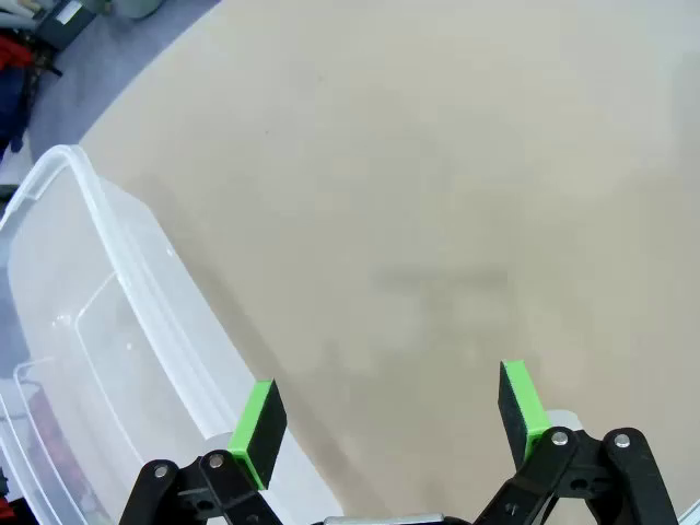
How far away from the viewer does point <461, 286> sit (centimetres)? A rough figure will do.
Around 25 cm
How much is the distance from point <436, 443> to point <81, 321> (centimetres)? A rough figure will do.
Around 28 cm
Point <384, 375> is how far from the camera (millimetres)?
Around 239 mm
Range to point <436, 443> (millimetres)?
Around 230 mm
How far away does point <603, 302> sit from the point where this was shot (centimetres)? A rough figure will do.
Around 24 cm
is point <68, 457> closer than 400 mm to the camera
Yes
